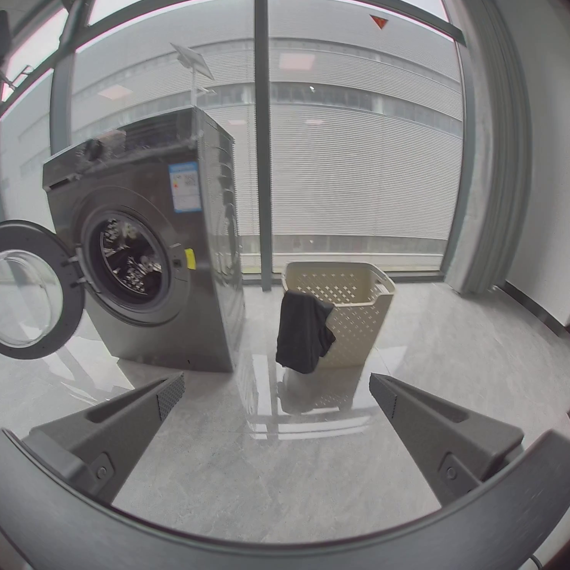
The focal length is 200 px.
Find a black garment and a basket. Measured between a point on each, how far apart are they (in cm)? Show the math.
Black garment: pixel (305, 340), depth: about 57.5 cm
Basket: pixel (359, 291), depth: about 81.9 cm
Offset across the image: about 30.6 cm
Depth offset = 81.9 - 57.5 = 24.4 cm
Total distance = sqrt(offset across the image^2 + depth offset^2) = sqrt(30.6^2 + 24.4^2) = 39.1 cm
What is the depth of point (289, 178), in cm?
112.1
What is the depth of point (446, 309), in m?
1.003
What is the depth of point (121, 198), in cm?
42.0
